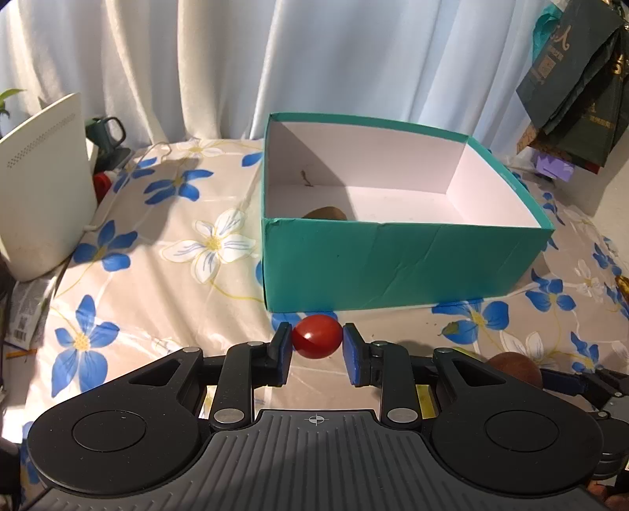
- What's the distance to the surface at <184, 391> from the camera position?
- approximately 0.070m
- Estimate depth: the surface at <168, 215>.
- approximately 0.337m
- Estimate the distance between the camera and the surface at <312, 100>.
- approximately 0.475m
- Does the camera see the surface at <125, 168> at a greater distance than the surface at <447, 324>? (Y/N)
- Y
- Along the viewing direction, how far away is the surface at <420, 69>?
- approximately 0.459m
